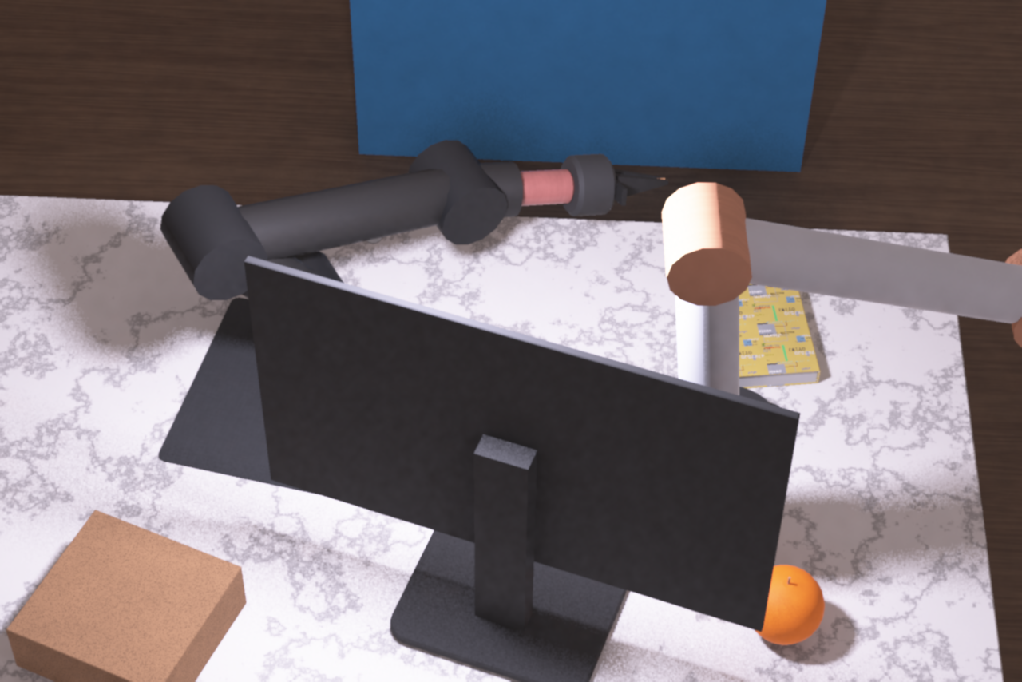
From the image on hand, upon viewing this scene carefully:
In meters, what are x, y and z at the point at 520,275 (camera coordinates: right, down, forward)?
(0.012, -0.079, 2.543)

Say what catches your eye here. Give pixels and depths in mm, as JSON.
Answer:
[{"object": "monitor", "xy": [519, 471], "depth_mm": 1991}]

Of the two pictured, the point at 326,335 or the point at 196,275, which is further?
the point at 196,275

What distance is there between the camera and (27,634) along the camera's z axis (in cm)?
211.1

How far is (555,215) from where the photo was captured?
140.72 inches

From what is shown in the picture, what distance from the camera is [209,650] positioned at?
216.2cm

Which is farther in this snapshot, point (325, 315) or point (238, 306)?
point (238, 306)

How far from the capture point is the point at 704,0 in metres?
3.376

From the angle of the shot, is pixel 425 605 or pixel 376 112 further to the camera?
pixel 376 112

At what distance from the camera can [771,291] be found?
2497mm

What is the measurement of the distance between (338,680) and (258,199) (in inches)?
62.03

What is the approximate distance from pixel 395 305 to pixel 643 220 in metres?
1.685

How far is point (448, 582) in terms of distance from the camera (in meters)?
2.225

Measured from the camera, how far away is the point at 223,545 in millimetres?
2270

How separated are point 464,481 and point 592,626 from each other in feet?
0.763

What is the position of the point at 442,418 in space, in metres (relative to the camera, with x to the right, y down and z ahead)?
(-0.066, 0.075, 2.021)

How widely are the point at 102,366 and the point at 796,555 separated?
828 mm

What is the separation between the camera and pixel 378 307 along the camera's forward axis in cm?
193.5
